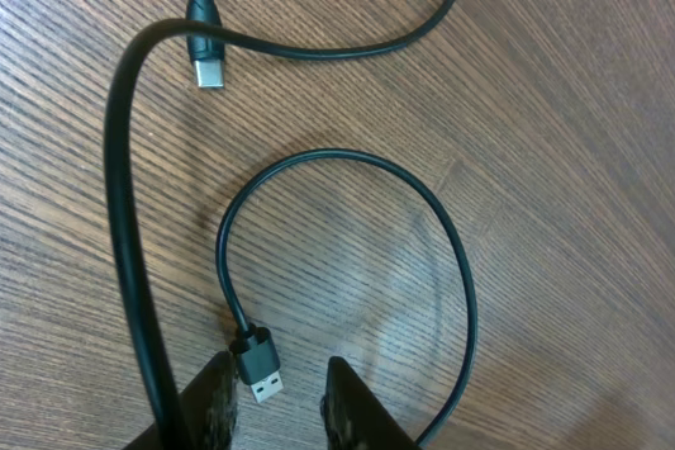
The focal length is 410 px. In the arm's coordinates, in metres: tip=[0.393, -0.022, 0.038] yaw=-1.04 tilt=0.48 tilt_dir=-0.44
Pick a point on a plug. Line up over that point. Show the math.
Plug: pixel (252, 347)
Spot straight below the gripper: (226, 304)
Offset right in the image ≈ 0.008 m
Offset up in the image ≈ -0.015 m
Image right, in the arm's axes = (cos(yaw), sin(yaw)) = (cos(-1.04), sin(-1.04)) = (0.506, -0.862)
Image up, in the arm's axes = (-sin(yaw), cos(yaw)) = (0.862, 0.506)
Move = offset right × image right + offset up × image up = 0.008 × (0.506, -0.862) + (-0.015) × (0.862, 0.506) = (-0.009, -0.014) m
Goal = tip + move = (0.393, -0.022) + (-0.009, -0.014) = (0.384, -0.036) m
Distance to move = √((-0.009)² + (-0.014)²) = 0.017 m
Lined up before the move (within 0.02 m)? 0.017 < 0.02, so yes
